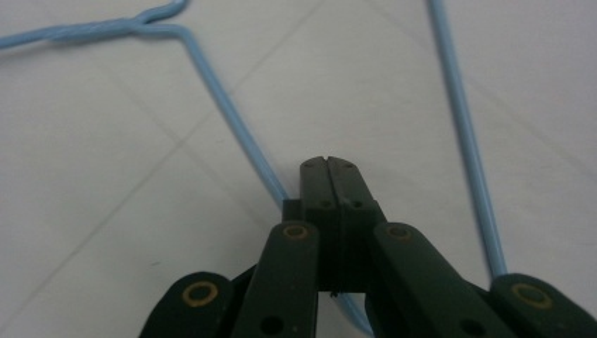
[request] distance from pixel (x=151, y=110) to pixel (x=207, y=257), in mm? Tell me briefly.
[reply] About 62 mm, straight-line.
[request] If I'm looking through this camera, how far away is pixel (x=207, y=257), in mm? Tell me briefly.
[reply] It's roughly 113 mm from the lens.
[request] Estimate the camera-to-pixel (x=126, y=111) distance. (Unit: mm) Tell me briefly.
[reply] Pixel (x=126, y=111) sits about 122 mm away.
